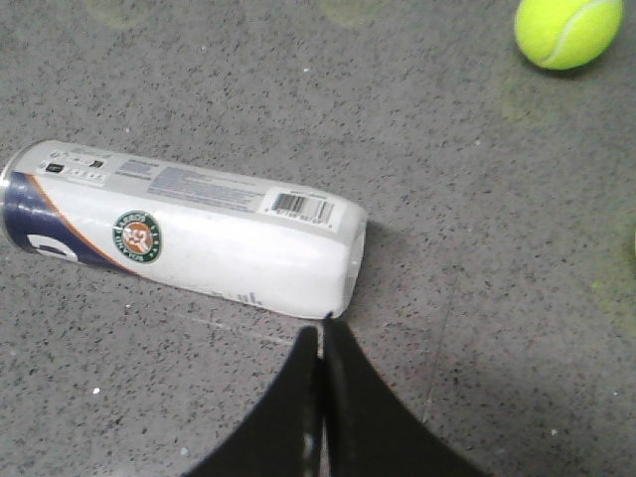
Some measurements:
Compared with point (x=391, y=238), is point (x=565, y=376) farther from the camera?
No.
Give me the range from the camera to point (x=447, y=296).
301 mm.
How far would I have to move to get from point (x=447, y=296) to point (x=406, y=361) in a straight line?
48 mm.
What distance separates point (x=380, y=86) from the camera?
384 mm.
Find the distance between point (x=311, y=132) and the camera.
370 mm.
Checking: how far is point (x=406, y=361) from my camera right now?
286 mm.
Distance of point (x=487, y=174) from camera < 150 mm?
No.
